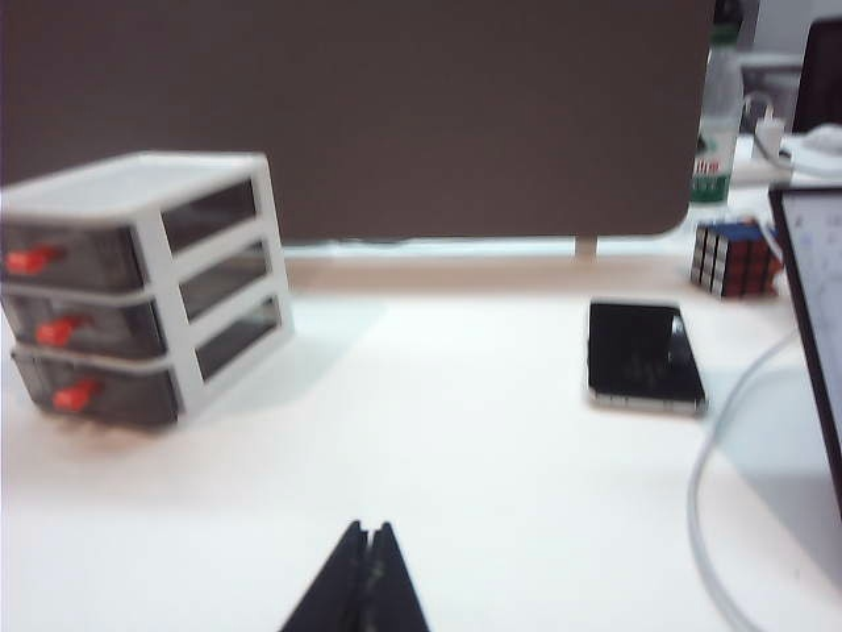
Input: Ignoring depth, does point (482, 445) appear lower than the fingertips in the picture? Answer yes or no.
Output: No.
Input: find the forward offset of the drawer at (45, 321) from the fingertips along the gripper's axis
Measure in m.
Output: 0.271 metres.
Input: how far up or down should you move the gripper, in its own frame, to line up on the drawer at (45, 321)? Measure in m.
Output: Move 0.132 metres down.
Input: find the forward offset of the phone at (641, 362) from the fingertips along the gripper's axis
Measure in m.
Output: 0.301 metres.
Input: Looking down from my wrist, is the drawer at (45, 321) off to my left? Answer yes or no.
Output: yes
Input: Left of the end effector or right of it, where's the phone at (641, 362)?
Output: I'm going with right.
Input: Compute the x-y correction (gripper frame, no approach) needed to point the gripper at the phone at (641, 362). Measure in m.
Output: Shift 0.160 metres right and 0.181 metres down.
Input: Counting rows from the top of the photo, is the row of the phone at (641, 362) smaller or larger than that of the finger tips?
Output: The row number is smaller for the phone at (641, 362).
